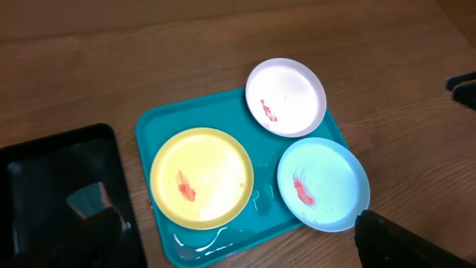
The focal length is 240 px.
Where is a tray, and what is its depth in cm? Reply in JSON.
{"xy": [195, 248], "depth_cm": 41.2}
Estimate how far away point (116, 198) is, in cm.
41.7
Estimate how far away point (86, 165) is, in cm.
42.8
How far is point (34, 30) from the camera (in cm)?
49.5
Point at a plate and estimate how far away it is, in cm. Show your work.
Location: (202, 167)
Opposite edges: (151, 178), (253, 178)
Span in pixels = 253 - 151 = 102 px
Physical span: about 18.6 cm
Depth = focal length * physical span / span in pixels = 240 * 18.6 / 102 = 43.8 cm
